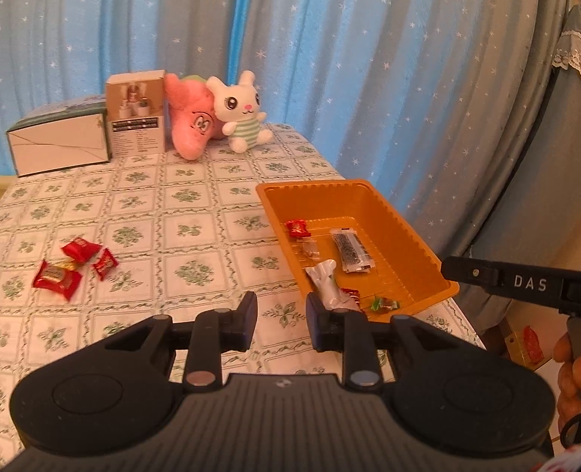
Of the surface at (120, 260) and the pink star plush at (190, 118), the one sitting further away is the pink star plush at (190, 118).
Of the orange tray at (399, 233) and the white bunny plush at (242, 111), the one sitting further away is the white bunny plush.
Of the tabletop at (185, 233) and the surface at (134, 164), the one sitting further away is the surface at (134, 164).
